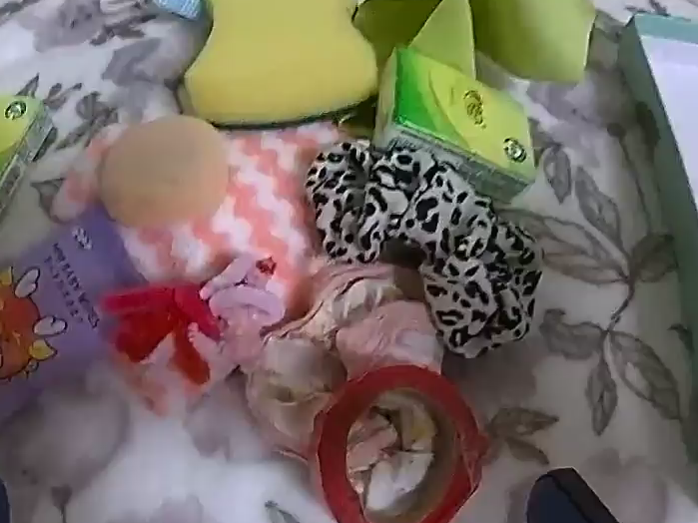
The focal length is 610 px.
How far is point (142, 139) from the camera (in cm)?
22.4
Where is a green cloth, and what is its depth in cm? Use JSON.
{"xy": [530, 28], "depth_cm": 20.4}
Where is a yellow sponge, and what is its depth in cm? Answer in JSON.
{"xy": [281, 55], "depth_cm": 23.2}
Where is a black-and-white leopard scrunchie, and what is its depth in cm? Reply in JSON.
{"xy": [375, 200], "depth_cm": 19.8}
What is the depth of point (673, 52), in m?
0.25
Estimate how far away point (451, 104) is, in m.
0.22
